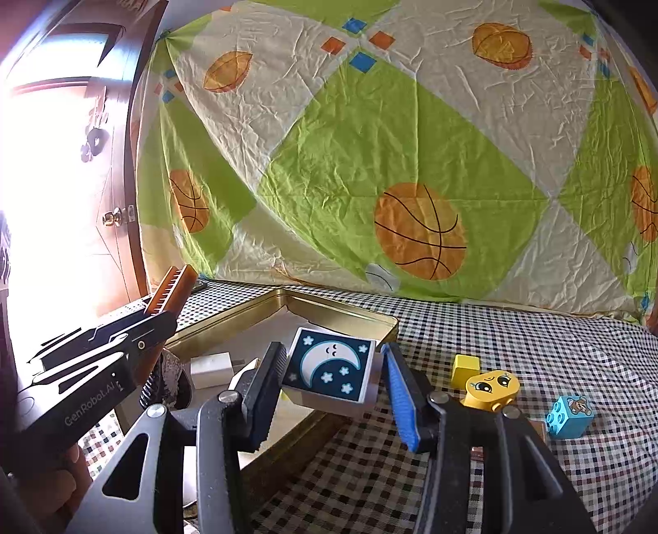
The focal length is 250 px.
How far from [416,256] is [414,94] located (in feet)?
0.888

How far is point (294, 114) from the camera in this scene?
373 mm

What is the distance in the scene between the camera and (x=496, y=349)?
28.1 centimetres

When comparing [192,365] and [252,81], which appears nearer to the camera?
[192,365]

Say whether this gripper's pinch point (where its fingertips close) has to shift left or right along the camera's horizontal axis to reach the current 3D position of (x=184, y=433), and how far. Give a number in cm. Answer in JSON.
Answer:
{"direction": "left", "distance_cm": 4.8}

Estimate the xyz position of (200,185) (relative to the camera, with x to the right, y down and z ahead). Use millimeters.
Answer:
(-298, -221, 488)

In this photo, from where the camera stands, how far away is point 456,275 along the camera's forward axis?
0.381 m

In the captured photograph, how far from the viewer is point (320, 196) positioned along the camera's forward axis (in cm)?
41.3

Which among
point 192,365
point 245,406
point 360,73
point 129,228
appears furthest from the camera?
point 129,228

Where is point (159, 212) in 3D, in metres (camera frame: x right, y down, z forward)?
(-0.480, -0.198, 0.567)

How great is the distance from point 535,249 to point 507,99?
0.256 metres

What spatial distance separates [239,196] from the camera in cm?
48.4

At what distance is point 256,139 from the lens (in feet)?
1.340

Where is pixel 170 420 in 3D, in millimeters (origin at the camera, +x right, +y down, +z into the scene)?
(-53, 45, 61)

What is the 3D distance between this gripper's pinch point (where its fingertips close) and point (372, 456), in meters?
0.109

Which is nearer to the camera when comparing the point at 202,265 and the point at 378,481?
the point at 378,481

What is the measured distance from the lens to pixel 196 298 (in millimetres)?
476

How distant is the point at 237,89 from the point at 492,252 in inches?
22.53

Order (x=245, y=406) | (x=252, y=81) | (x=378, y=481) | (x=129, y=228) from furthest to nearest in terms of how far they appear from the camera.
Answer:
(x=129, y=228) → (x=252, y=81) → (x=378, y=481) → (x=245, y=406)

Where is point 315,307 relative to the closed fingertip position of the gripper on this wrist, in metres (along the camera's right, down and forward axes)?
(-0.024, -0.001, 0.227)

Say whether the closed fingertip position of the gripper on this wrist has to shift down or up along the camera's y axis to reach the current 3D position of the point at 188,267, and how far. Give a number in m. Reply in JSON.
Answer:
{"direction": "up", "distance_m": 0.049}

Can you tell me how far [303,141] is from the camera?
38.5 cm

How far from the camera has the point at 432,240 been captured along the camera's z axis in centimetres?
37.5

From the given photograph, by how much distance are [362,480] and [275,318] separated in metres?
0.265

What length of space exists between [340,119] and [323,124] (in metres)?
0.030

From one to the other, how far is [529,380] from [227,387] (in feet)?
1.113
